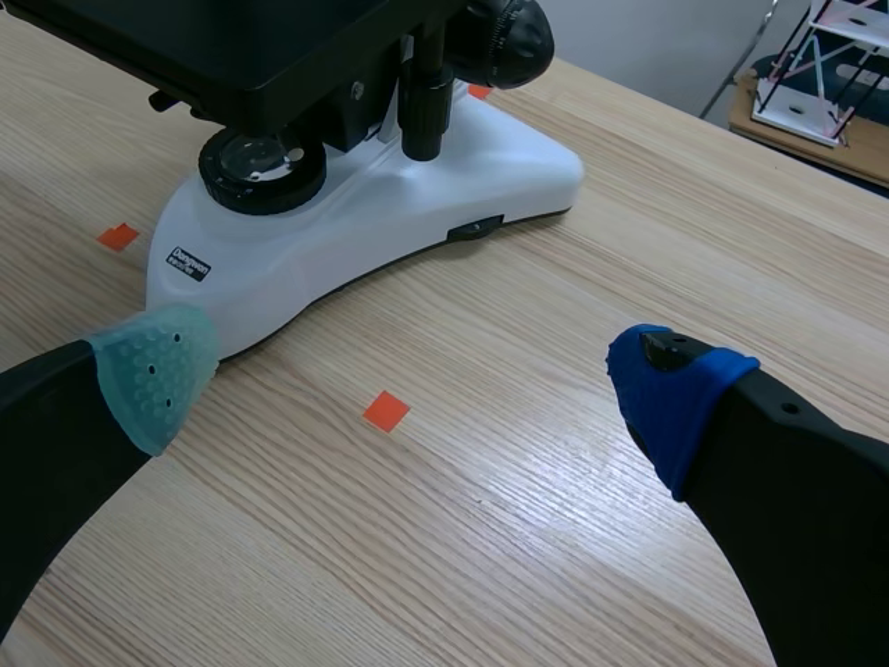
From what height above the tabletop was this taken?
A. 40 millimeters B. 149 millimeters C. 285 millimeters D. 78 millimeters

C

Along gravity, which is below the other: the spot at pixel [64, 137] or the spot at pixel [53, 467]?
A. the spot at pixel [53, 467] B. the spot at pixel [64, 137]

B

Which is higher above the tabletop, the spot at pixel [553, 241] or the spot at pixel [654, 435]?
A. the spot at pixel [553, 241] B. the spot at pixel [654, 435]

B

